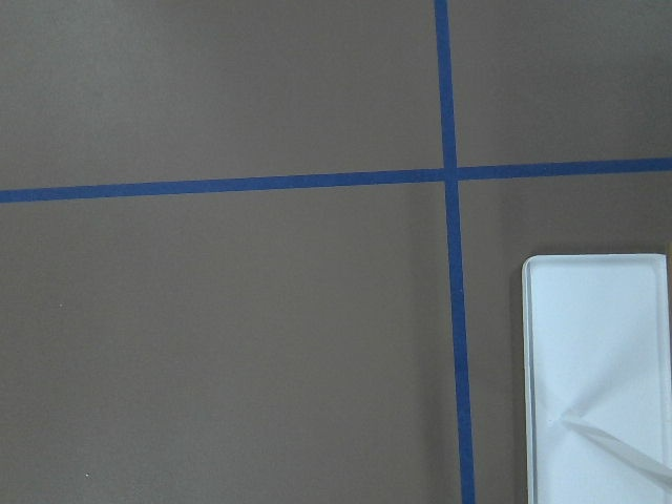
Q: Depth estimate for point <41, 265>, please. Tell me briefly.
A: Point <41, 265> is at a depth of 39 cm.
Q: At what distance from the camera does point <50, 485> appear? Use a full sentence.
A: Seen from the camera, point <50, 485> lies at a depth of 38 cm.
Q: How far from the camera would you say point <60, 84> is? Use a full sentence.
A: The distance between the camera and point <60, 84> comes out to 39 cm.
